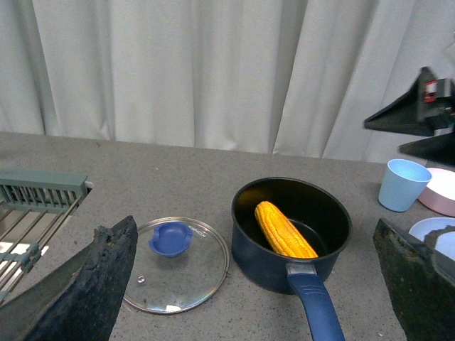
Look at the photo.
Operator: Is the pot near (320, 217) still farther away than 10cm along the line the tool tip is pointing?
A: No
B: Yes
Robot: B: Yes
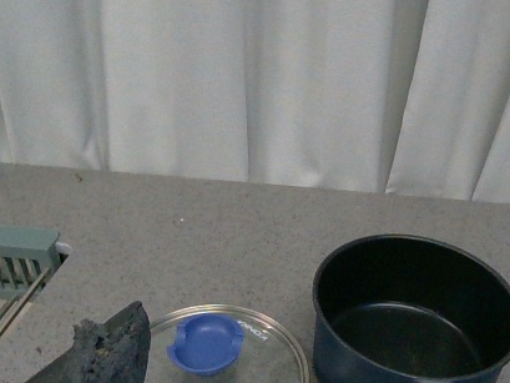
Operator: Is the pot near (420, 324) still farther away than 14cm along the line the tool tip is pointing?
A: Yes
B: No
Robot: A: Yes
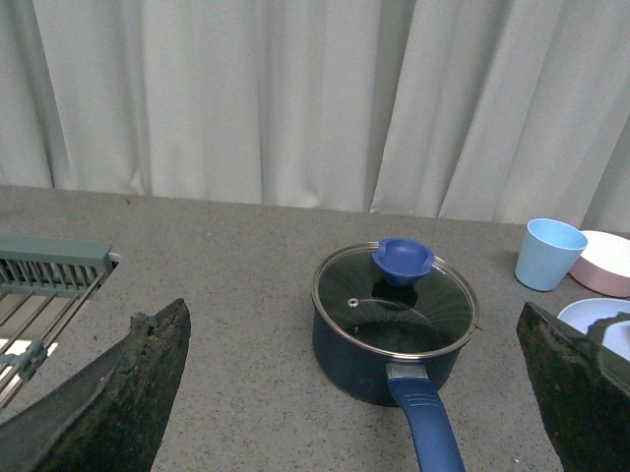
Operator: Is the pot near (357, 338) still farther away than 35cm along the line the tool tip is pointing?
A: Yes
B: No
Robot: B: No
